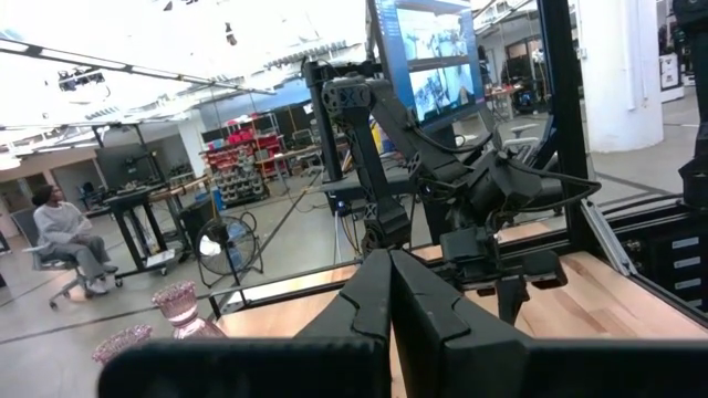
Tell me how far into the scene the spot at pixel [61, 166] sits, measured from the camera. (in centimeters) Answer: 464 centimeters
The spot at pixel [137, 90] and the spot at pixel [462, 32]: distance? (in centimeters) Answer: 453 centimeters
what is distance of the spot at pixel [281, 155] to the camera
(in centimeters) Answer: 490 centimeters
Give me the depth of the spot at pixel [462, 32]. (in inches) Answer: 48 inches
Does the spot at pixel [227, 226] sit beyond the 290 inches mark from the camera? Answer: No
